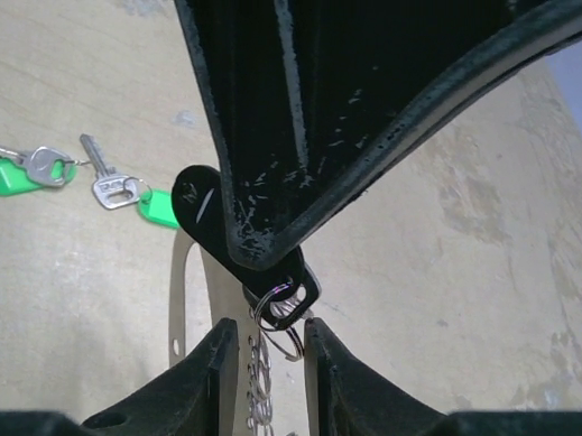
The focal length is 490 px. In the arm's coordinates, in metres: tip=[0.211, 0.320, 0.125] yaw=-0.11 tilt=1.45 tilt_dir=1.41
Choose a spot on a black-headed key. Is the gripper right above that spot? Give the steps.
Black-headed key: pixel (292, 298)
Where the gripper would land: (270, 326)
Gap right in the picture ≈ -0.002 m
Gap up in the picture ≈ 0.001 m
Picture right, in the arm's axes = (cos(yaw), sin(yaw)) = (cos(-0.11), sin(-0.11)) = (0.994, -0.110)
Picture up, in the arm's axes = (-sin(yaw), cos(yaw)) = (0.110, 0.994)
Move = gap right × picture right + gap up × picture up = -0.002 × (0.994, -0.110) + 0.001 × (0.110, 0.994) = (-0.002, 0.001) m
Target = tip + move = (0.211, 0.320) + (-0.002, 0.001) = (0.209, 0.321) m
Length of the move = √((-0.002)² + 0.001²) = 0.002 m
Lined up (within 0.02 m)? 0.002 < 0.02, so yes
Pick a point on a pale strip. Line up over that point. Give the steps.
Pale strip: pixel (227, 294)
Where the gripper would land: (270, 326)
Gap right in the picture ≈ -0.014 m
Gap up in the picture ≈ 0.010 m
Picture right, in the arm's axes = (cos(yaw), sin(yaw)) = (cos(-0.11), sin(-0.11)) = (0.994, -0.110)
Picture up, in the arm's axes = (-sin(yaw), cos(yaw)) = (0.110, 0.994)
Move = gap right × picture right + gap up × picture up = -0.014 × (0.994, -0.110) + 0.010 × (0.110, 0.994) = (-0.013, 0.011) m
Target = tip + move = (0.211, 0.320) + (-0.013, 0.011) = (0.198, 0.331) m
Length of the move = √((-0.013)² + 0.011²) = 0.017 m
Lined up to begin with (within 0.02 m)? 0.017 < 0.02, so yes
